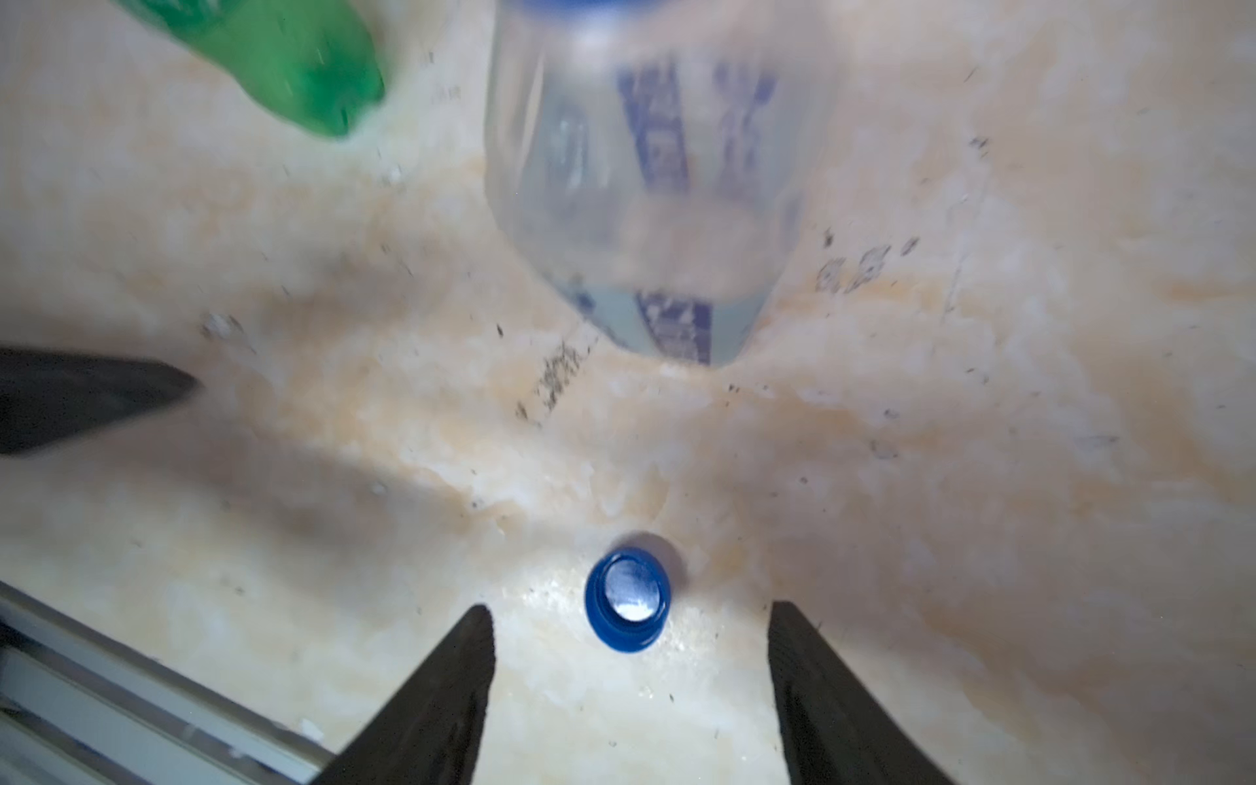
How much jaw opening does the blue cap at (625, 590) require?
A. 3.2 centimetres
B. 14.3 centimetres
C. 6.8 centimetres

A. 3.2 centimetres

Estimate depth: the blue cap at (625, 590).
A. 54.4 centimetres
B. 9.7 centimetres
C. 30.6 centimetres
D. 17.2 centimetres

D. 17.2 centimetres

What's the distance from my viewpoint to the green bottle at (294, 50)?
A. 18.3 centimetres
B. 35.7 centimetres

A. 18.3 centimetres

